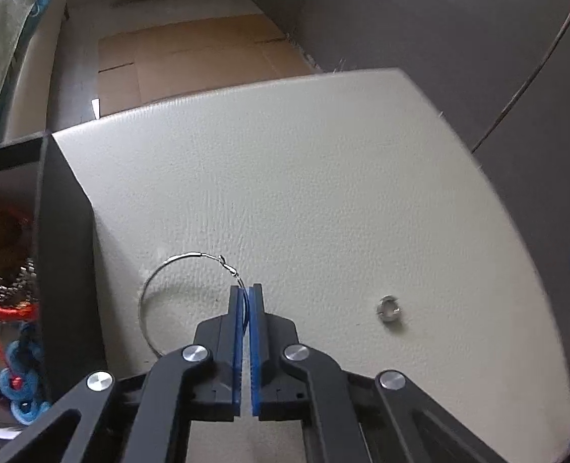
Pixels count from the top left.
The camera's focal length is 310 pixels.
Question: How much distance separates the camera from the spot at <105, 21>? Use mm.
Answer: About 914 millimeters

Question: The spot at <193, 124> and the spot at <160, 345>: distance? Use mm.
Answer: About 130 millimeters

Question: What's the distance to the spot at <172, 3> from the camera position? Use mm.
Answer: About 1032 millimeters

